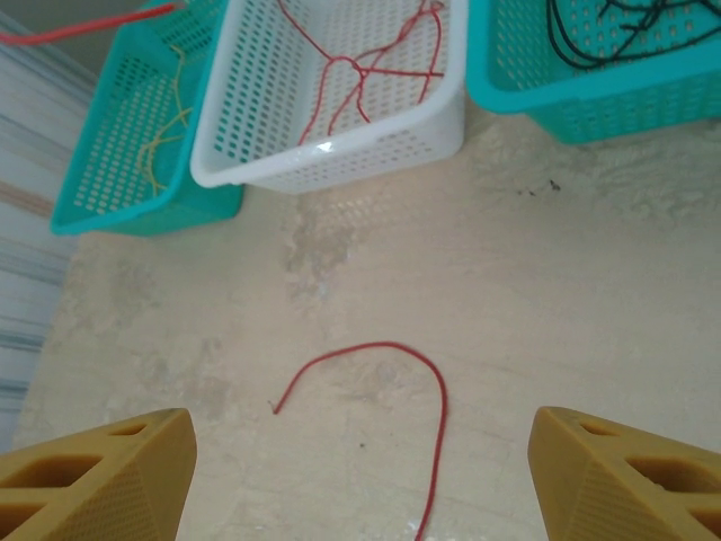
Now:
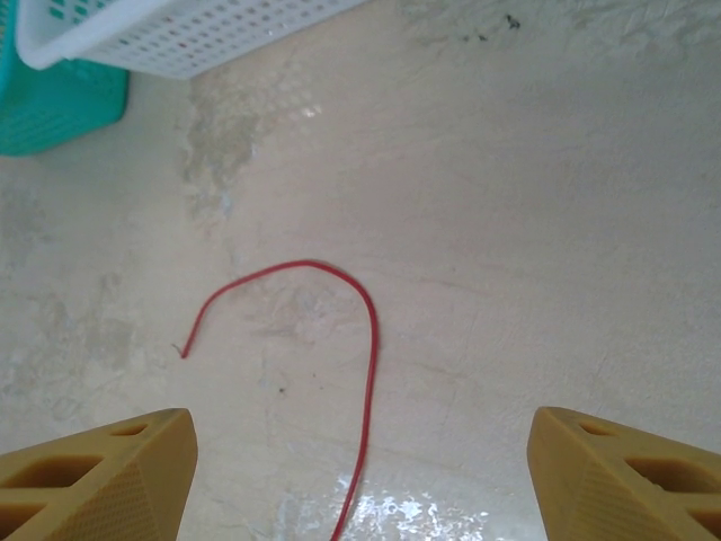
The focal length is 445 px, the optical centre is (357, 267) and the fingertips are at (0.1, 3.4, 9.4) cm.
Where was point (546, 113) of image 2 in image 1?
[579, 251]
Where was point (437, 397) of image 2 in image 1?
[494, 457]
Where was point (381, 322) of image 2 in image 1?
[449, 395]
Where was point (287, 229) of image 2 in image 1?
[374, 316]
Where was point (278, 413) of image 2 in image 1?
[358, 464]
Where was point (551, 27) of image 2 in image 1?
[582, 192]
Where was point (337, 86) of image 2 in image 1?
[419, 213]
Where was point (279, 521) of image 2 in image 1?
out of view
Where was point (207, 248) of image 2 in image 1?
[303, 326]
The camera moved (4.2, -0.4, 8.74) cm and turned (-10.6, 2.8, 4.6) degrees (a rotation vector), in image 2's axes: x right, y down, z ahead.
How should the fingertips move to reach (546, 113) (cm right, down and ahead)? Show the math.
Match in image 1: (579, 251)
Lens distortion: small
Corrected for the turn = (579, 251) rotated by (10.6, -2.8, -4.6) degrees = (553, 151)
Parallax in y = 151 − 113 = 38 px
Pixels from centre = 151 − 267 = -116 px
Depth = (focal length × move down − pixels from centre × move ahead) ÷ parallax = (445 × (-0.4) − (-116) × 8.74) ÷ 38 = (-178 − (-1013.84)) ÷ 38 = 835.84 ÷ 38 = 22.0 cm
Right of the camera ≈ 9.4 cm
Down from the camera ≈ -7.7 cm
Offset = (right, down, depth) − fingertips = (9.4, -7.7, 22.0) − (0.1, 3.4, 9.4) = (9.3, -11.1, 12.6) cm
Between the fingers? no
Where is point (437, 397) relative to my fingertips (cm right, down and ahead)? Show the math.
Match in image 1: (494, 457)
Lens distortion: small
Corrected for the turn = (494, 457) rotated by (10.6, -2.8, -4.6) degrees = (474, 354)
Parallax in y = 354 − 397 = -43 px
Pixels from centre = 354 − 267 = 87 px
Depth = (focal length × move down − pixels from centre × move ahead) ÷ parallax = (445 × (-0.4) − 87 × 8.74) ÷ (-43) = (-178 − 760.38) ÷ (-43) = -938.38 ÷ (-43) = 21.8 cm
Right of the camera = (x − centre x) × depth ÷ focal length = (437 − 357) × 21.8 ÷ 445 = 3.9 cm
Down from the camera = (y − centre y) × depth ÷ focal length = (397 − 267) × 21.8 ÷ 445 = 6.4 cm
Offset = (right, down, depth) − fingertips = (3.9, 6.4, 21.8) − (0.1, 3.4, 9.4) = (3.8, 3.0, 12.4) cm
Between the fingers? no
